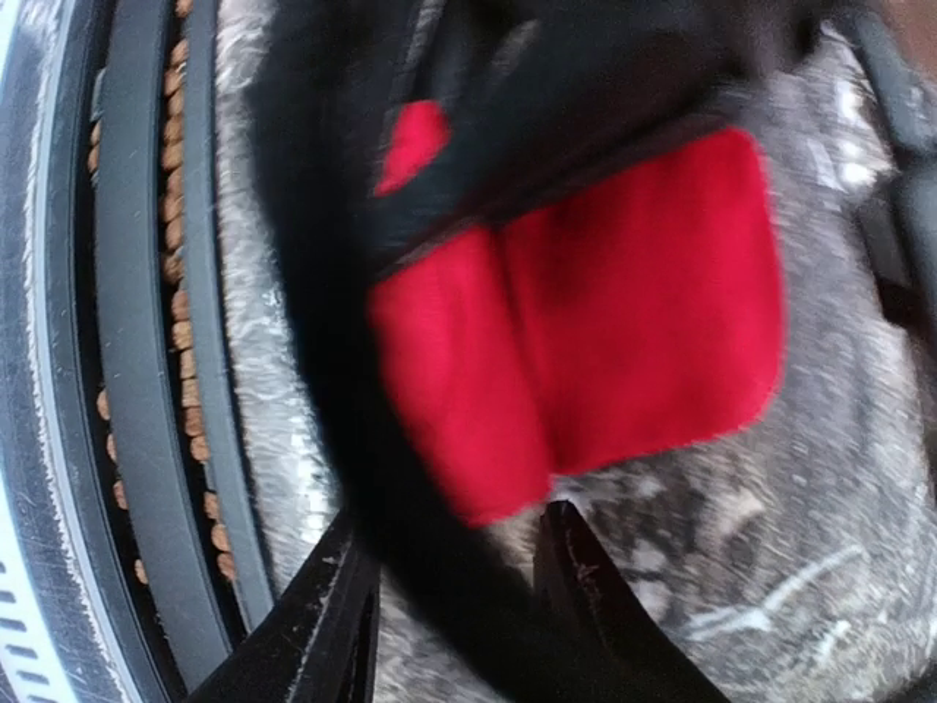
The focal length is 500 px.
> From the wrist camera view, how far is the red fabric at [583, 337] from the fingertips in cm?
5.6 cm
